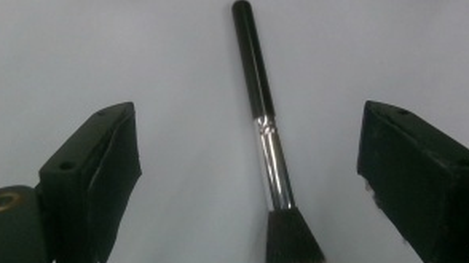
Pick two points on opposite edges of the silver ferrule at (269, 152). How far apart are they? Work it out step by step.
Physical span ≈ 4.6 cm
Opposite edges: (261, 117), (282, 208)
Apparent span = √((282 − 261)² + (208 − 117)²) = 93 px
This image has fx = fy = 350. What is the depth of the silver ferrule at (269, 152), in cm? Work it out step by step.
Depth = focal length × physical span / apparent span = 350 × 4.6 / 93 = 17.3 cm
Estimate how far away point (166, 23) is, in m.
0.20
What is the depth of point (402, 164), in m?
0.08
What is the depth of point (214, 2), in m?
0.21
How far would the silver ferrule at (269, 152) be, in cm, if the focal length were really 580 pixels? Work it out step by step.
Depth = focal length × physical span / apparent span = 580 × 4.6 / 93 = 28.7 cm
